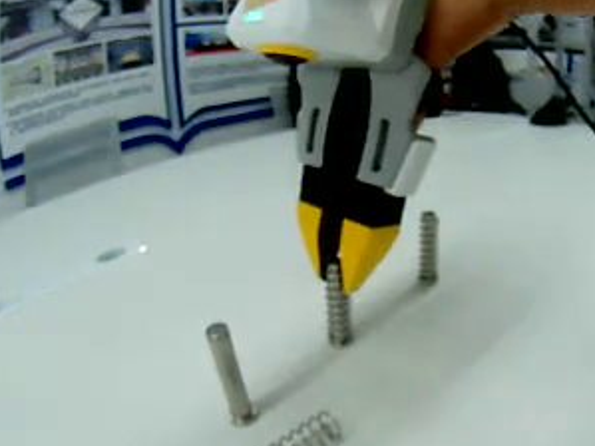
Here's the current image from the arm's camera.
What's the camera depth reading for the point at [462, 339]? Round it. Answer: 25 centimeters
Work out how far the point at [213, 443] is from the camera's viewpoint. Round it. Answer: 20 centimeters
Guess how far the point at [164, 74] is from the lens. Round it. Answer: 216 centimeters
which one is more distant the point at [130, 160] or the point at [442, 198] Answer: the point at [130, 160]
Can you see whether the point at [72, 108] or the point at [182, 144] is farther from the camera? Answer: the point at [182, 144]
Calculate the distance from the point at [213, 443] to the point at [462, 339]. Round it. Answer: 17 centimeters
Straight-line distance, the point at [182, 144] to the point at [164, 74]? Round it. Answer: 42 centimeters
